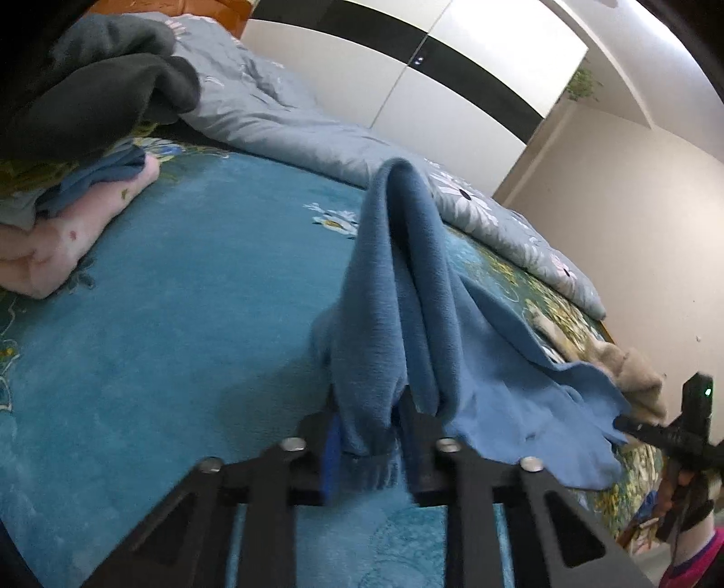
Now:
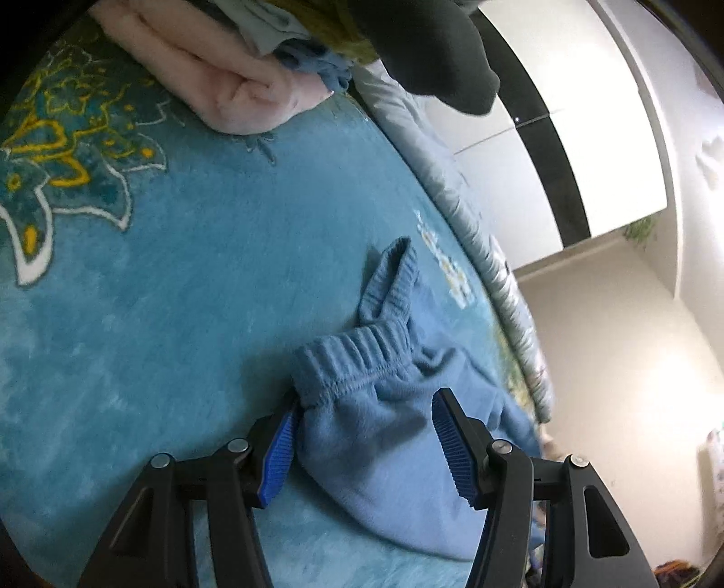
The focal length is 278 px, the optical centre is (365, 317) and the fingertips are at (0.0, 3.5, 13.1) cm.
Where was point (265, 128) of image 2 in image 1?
[66, 270]
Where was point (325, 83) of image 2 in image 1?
[117, 180]
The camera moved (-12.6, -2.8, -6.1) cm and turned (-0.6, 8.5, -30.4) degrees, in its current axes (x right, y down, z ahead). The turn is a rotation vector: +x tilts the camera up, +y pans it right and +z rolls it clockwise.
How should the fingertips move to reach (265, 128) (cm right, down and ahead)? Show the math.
In image 1: (66, 270)
Lens distortion: too large to triangulate
Depth ≈ 14.1 cm
Right of the camera ≈ -6.5 cm
Down from the camera ≈ -12.3 cm
From the fingertips = (right, down, depth) − fingertips = (-6.5, -12.3, 14.1) − (0.0, 3.5, 13.1) = (-6.5, -15.8, 1.0) cm
Is that point where the fingertips would close? no
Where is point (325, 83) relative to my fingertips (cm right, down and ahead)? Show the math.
In image 1: (117, 180)
Lens distortion: too large to triangulate
Depth ≈ 19.1 cm
Right of the camera ≈ -3.8 cm
Down from the camera ≈ -22.1 cm
From the fingertips = (right, down, depth) − fingertips = (-3.8, -22.1, 19.1) − (0.0, 3.5, 13.1) = (-3.8, -25.6, 6.0) cm
Is that point where the fingertips would close? no
